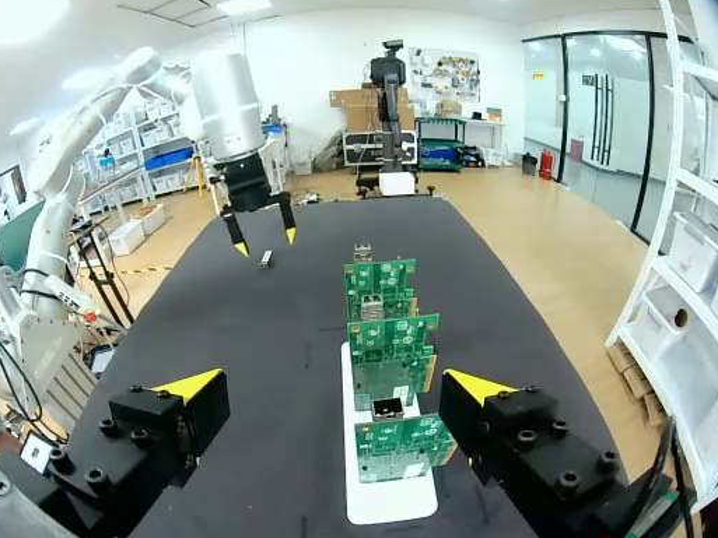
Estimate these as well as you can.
Q1. the surface at (x=371, y=217) or the surface at (x=454, y=115) nearer to camera
A1. surface at (x=371, y=217)

Q2. What distance is the surface at (x=427, y=76) from the camera at, in meters?
A2. 3.5

Q3. How far from the camera would you say the surface at (x=192, y=329) is, in meters?
A3. 0.4

Q4. Camera distance of the surface at (x=105, y=187), in meters?
A4. 2.1

Q5. How far does the camera sit from the surface at (x=315, y=154), in meters?
A5. 4.0

